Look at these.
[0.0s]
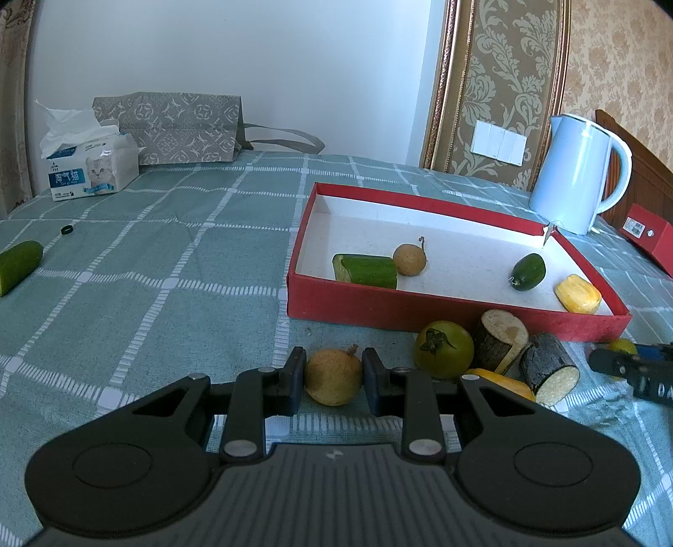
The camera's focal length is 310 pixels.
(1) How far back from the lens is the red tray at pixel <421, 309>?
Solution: About 19 cm from the camera.
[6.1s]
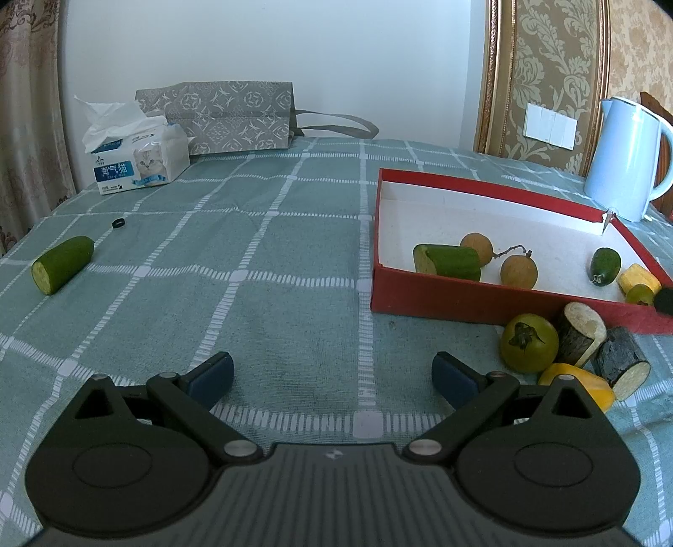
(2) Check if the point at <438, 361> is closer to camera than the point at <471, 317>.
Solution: Yes.
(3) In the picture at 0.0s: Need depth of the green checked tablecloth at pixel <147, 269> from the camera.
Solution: Depth: 22 cm.
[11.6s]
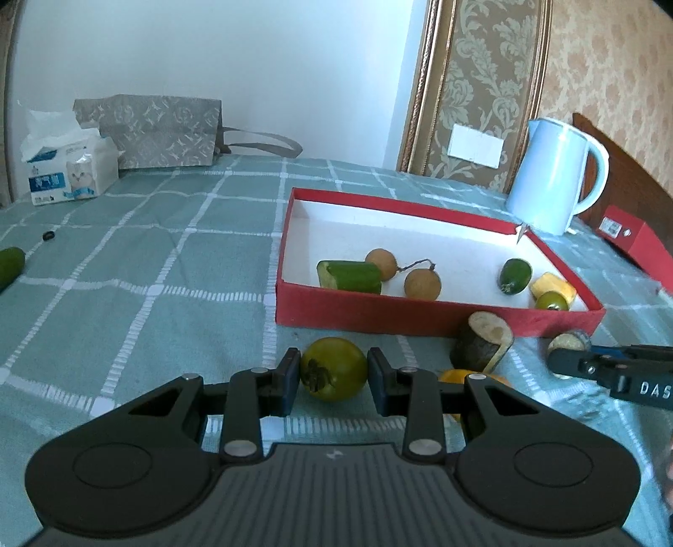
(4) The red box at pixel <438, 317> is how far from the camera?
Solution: It's about 20 cm away.
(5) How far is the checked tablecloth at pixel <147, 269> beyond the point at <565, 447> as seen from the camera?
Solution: I'd say 18 cm.
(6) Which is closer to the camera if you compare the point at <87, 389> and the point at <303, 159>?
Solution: Should be the point at <87, 389>.
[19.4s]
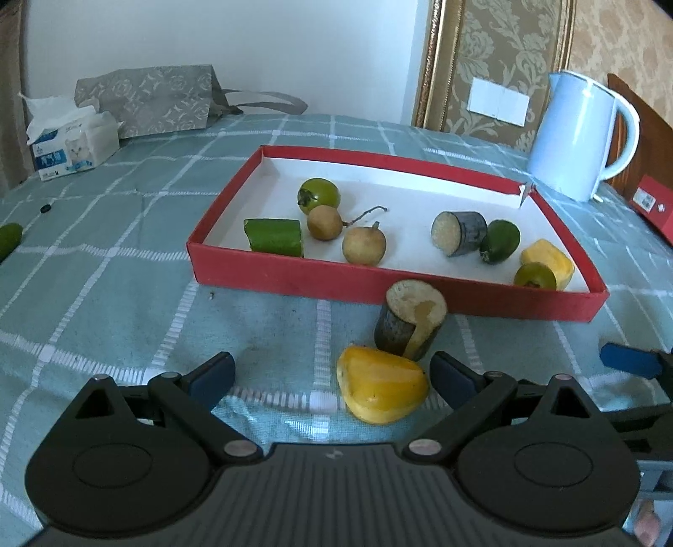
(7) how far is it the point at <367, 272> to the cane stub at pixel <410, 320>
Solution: 4 cm
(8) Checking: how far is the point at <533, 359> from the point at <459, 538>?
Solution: That's roughly 18 cm.
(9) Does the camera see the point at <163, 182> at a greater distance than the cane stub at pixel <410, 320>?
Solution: Yes.
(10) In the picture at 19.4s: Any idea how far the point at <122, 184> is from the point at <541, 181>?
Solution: 66 cm
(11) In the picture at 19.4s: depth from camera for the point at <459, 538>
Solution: Roughly 3 cm.
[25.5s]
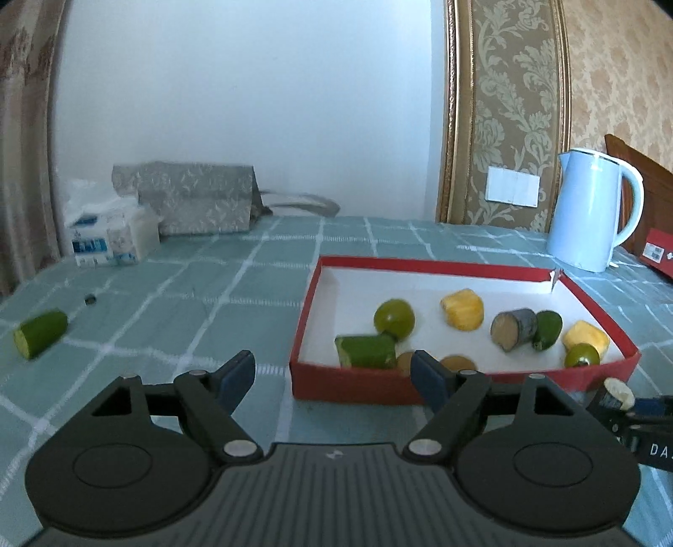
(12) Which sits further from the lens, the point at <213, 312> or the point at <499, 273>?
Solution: The point at <499, 273>, by depth.
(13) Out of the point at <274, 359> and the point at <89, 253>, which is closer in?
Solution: Closer: the point at <274, 359>
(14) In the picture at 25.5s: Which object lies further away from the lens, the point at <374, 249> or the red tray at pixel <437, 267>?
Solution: That would be the point at <374, 249>.
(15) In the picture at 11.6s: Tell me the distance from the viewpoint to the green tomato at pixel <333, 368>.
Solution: The depth is 14 cm.
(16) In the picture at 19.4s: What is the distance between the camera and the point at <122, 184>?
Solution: 31 cm or so.
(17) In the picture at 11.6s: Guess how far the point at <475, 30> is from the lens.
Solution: The depth is 56 cm.
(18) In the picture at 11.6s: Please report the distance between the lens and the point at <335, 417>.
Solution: 15 cm, roughly.
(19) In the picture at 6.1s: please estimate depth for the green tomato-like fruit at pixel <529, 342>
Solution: Its depth is about 14 cm.
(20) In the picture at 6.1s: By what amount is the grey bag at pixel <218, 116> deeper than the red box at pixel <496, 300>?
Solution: Something like 28 cm.
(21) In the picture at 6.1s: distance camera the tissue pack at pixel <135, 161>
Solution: It's roughly 35 cm from the lens.
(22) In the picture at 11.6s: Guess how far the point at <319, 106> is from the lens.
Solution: Roughly 72 cm.
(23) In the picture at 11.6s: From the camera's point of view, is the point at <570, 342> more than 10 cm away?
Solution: Yes.
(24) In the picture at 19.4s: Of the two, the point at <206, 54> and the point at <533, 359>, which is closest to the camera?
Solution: Looks like the point at <533, 359>.
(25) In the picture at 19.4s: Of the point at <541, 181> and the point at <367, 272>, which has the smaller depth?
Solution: Going with the point at <367, 272>.
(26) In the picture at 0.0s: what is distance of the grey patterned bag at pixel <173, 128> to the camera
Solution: Approximately 44 cm.
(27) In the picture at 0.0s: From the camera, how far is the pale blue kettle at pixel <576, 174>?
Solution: I'd say 46 cm.
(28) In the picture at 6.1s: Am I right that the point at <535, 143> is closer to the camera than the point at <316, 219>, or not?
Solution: No.
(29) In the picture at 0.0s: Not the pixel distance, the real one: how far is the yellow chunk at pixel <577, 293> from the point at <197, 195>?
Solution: Close to 45 cm.
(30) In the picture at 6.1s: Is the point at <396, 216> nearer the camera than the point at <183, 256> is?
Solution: No.
